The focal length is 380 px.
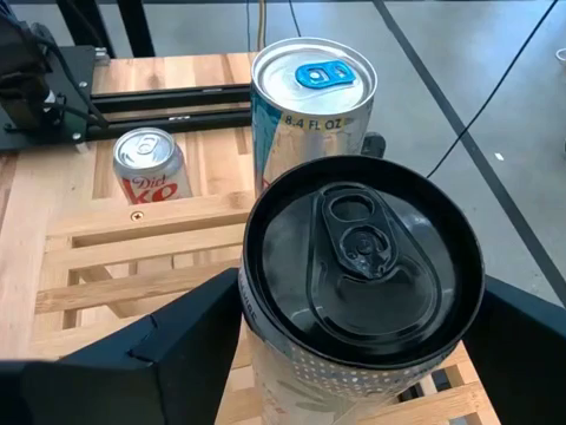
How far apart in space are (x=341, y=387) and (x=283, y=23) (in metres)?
2.508

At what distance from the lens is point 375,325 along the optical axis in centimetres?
8.4

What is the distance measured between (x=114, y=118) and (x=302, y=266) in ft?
1.744

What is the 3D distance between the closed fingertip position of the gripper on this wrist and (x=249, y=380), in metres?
0.140

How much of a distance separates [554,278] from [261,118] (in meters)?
1.632

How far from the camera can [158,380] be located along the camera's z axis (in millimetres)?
62

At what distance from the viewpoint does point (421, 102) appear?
1962 mm

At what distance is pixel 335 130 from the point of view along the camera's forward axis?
153 mm

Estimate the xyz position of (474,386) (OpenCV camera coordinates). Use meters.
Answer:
(0.115, 0.104, 0.217)

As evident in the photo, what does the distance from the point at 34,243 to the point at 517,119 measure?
217.7 cm

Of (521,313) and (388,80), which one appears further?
(388,80)

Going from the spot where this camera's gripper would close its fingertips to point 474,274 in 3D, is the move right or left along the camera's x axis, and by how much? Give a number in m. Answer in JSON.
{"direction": "right", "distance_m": 0.026}

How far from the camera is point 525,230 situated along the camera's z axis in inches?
58.92

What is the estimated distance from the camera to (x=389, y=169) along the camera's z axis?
10.4 centimetres

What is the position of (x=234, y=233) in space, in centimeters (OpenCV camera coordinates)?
(-3.3, 1.4, 27.1)

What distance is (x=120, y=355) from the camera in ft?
0.200

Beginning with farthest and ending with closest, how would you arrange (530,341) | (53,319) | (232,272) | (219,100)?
(219,100) → (53,319) → (232,272) → (530,341)

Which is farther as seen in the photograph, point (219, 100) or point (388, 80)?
point (388, 80)

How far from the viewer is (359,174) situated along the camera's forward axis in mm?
106

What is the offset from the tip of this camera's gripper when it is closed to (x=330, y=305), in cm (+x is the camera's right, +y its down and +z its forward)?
(-0.9, 0.2, -2.1)

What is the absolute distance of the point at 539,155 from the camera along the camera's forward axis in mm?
1767

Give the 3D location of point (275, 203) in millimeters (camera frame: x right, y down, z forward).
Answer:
(-2, -2, 98)

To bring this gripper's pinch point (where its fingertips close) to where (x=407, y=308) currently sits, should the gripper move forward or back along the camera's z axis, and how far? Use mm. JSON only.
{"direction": "back", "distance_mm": 22}

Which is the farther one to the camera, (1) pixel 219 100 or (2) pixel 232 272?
(1) pixel 219 100

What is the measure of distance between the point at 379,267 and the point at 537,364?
0.037 metres

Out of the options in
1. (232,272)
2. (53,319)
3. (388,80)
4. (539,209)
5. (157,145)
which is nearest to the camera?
(232,272)

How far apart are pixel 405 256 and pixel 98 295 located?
8.20 inches
